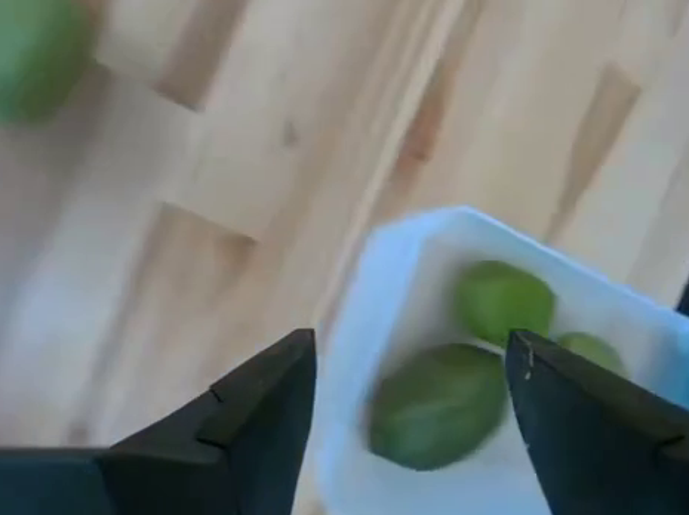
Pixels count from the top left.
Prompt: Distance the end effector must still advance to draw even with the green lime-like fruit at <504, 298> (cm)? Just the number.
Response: 11

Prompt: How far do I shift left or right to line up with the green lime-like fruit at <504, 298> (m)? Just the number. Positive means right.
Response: 0.05

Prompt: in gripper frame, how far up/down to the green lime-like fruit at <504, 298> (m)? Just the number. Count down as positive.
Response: 0.03

